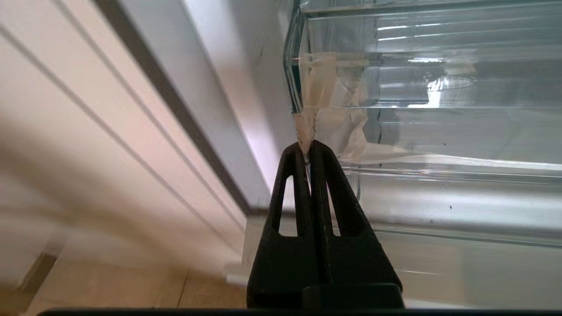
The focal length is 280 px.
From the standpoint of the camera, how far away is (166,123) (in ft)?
0.65

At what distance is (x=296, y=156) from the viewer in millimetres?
120

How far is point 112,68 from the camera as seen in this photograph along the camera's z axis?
16.0 centimetres

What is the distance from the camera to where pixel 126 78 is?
16.6 centimetres

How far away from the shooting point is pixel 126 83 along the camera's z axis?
16.9 centimetres

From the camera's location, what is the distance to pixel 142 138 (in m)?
0.21
